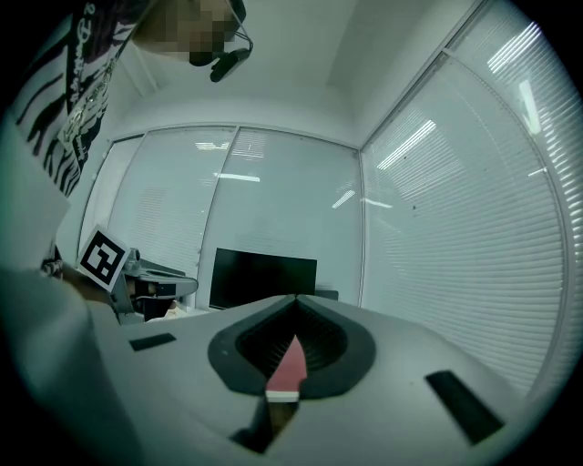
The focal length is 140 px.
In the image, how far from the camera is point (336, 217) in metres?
1.088

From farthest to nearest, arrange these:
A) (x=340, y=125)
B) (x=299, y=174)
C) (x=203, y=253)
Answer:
1. (x=340, y=125)
2. (x=299, y=174)
3. (x=203, y=253)

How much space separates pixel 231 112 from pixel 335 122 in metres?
1.173

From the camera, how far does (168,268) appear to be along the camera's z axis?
31.23 inches

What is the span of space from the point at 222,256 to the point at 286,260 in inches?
15.24

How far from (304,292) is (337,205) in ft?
2.411

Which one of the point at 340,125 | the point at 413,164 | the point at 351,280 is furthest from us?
the point at 340,125

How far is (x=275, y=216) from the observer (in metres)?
1.019

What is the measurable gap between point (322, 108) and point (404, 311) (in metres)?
2.101

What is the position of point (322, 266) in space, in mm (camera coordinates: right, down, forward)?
(213, 268, 997)

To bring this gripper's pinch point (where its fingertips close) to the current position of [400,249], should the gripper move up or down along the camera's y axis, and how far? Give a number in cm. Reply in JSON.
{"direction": "down", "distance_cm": 6.6}

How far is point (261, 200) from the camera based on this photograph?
1027 mm

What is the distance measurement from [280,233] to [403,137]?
3.719 ft

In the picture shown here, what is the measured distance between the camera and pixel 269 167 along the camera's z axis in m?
1.094

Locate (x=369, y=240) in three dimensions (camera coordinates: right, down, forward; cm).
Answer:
(60.6, 8.5, 103.3)

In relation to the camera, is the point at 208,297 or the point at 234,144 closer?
the point at 208,297

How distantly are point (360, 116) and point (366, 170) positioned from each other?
79.1 cm

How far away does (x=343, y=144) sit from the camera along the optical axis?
1.249 meters

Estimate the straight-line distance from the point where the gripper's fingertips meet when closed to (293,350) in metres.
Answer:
0.698

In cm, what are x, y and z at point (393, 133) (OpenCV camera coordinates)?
(76.6, -74.6, 79.1)

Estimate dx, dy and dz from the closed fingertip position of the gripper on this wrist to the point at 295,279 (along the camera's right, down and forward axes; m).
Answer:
(0.015, 0.238, 0.675)

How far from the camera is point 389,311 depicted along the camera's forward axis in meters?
0.683

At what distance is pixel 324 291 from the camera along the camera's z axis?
36.22 inches

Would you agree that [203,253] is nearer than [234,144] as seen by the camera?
Yes

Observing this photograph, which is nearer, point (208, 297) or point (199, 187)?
point (208, 297)

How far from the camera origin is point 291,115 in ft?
4.095

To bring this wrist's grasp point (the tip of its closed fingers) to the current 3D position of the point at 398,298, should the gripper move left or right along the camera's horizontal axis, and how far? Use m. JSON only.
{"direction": "right", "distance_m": 0.618}
